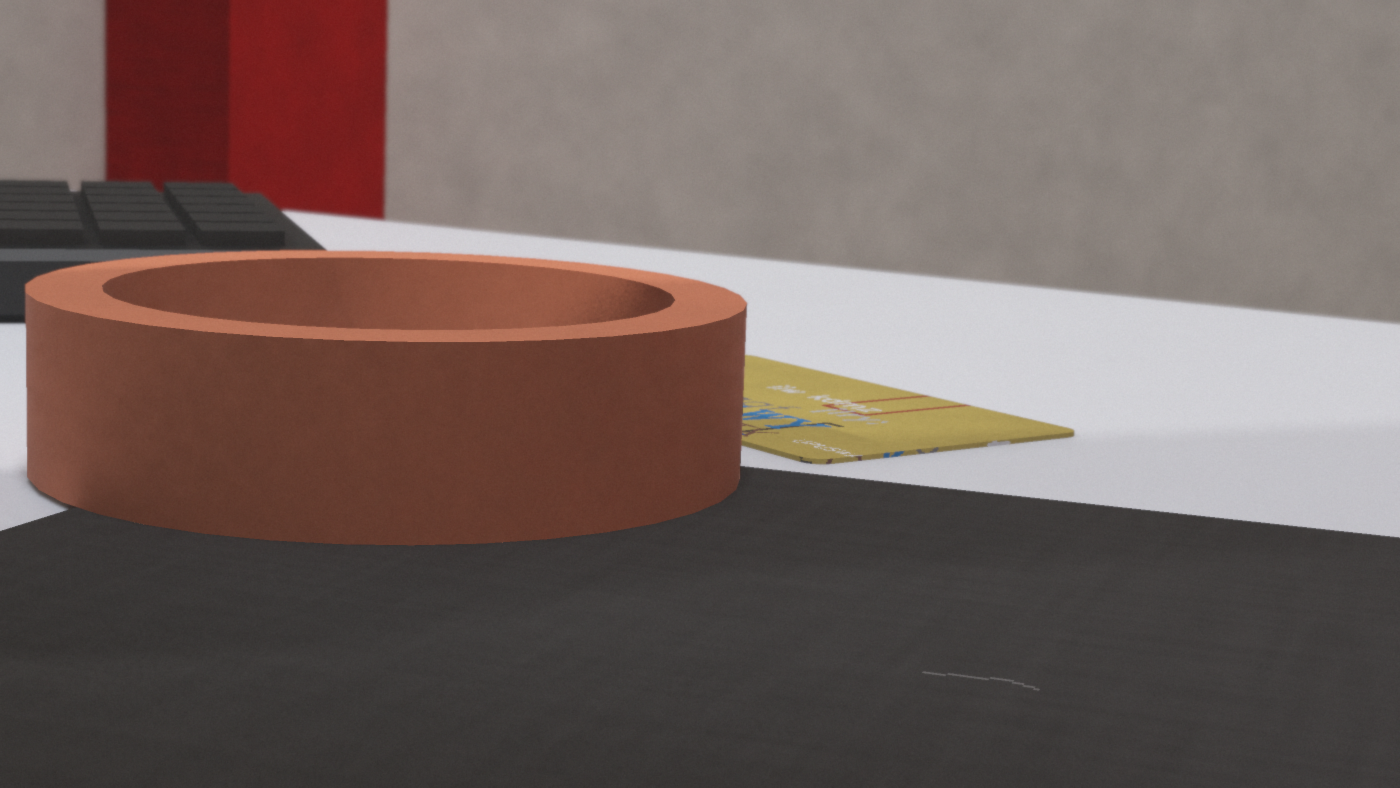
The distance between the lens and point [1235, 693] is 23.2 centimetres.
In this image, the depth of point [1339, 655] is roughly 24.8 centimetres.
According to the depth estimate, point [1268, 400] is 41.5 centimetres from the camera.
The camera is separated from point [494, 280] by 35.9 centimetres.
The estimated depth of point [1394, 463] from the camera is 36.0 centimetres.
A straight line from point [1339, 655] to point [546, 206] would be 216.2 centimetres long.
